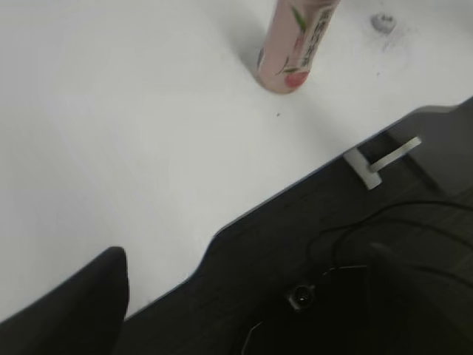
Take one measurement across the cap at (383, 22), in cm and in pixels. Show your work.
Physical size ≈ 3.4 cm
Edges: (372, 17), (393, 27)
Size in pixels = √((393 - 372)² + (27 - 17)²) = 23 px
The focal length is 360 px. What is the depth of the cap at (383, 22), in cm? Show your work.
Distance = focal length × physical size / size in pixels = 360 × 3.4 / 23 = 53.2 cm
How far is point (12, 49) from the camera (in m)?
0.441
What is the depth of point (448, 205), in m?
1.393
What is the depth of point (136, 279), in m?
0.343
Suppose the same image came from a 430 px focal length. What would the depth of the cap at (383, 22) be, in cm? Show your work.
Distance = focal length × physical size / size in pixels = 430 × 3.4 / 23 = 63.6 cm
